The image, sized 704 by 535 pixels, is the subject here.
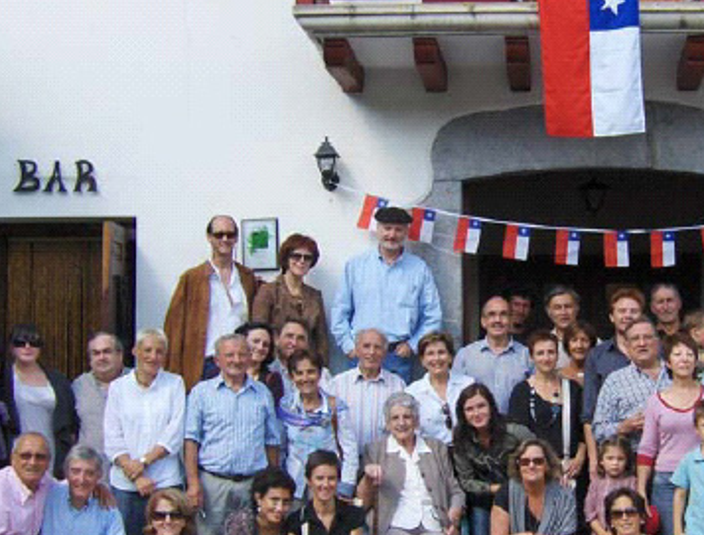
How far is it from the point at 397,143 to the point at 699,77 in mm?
1738

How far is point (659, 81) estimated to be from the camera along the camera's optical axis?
310 inches

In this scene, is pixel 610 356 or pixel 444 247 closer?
pixel 610 356

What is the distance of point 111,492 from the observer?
634 cm

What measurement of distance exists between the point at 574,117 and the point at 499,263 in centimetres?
368

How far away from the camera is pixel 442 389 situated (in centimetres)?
682

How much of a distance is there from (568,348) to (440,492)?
1.05m

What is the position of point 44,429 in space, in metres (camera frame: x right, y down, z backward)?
(-1.45, 0.77, -6.77)

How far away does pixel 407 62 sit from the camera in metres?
7.78

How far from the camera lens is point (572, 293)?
7.12 metres

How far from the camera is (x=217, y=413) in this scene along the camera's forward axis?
21.4ft

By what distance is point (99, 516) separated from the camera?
20.4 ft

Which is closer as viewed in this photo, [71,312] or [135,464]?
[135,464]

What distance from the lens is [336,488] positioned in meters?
6.19

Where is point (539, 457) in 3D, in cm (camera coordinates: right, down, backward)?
(83, 84, -616)

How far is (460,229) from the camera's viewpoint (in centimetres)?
783

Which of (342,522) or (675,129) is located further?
(675,129)

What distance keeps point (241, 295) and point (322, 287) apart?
1.71ft

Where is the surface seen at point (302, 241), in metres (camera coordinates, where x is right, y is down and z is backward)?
(-0.26, -0.14, -7.45)

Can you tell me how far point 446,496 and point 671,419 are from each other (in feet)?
3.54

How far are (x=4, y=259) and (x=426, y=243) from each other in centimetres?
250
